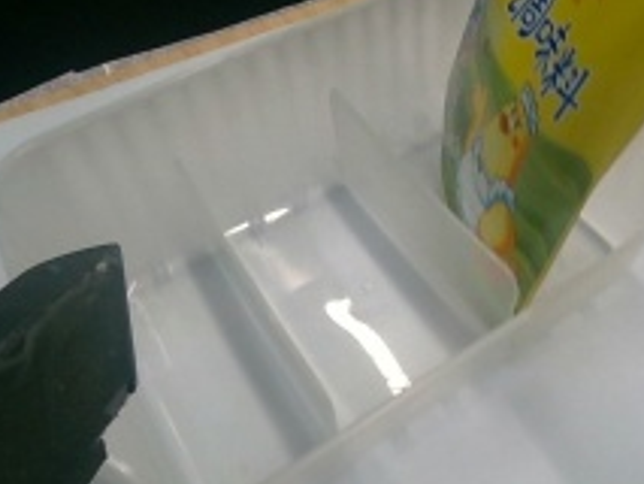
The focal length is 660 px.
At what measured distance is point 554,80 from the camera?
0.623ft

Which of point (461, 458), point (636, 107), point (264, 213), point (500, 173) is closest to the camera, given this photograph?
point (636, 107)

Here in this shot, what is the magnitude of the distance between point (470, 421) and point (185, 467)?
0.112 meters

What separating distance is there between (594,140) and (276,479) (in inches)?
5.41

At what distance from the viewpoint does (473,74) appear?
251mm

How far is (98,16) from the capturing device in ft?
4.030

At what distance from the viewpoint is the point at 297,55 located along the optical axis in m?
0.284

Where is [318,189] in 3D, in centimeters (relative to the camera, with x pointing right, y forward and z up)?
(-0.1, 33.5, 2.7)

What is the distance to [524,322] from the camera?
231 mm

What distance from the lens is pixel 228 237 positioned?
0.323 metres

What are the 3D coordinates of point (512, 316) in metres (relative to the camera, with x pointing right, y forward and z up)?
(0.070, 0.234, -0.027)

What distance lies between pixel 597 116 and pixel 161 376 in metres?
0.203

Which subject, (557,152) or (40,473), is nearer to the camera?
(40,473)

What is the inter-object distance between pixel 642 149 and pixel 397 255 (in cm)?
11.7

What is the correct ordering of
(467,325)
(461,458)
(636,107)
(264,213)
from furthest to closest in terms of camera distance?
(264,213)
(467,325)
(461,458)
(636,107)

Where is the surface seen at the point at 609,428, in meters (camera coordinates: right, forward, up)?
(0.112, 0.247, -0.072)

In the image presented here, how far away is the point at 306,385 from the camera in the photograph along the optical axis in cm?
27.1

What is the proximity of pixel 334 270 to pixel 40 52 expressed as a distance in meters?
1.122

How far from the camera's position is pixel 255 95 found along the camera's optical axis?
28.5 cm

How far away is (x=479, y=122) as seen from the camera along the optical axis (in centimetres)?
24.3

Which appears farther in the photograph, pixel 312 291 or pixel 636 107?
pixel 312 291

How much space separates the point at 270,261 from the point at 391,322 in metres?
0.066

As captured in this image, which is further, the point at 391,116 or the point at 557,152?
the point at 391,116
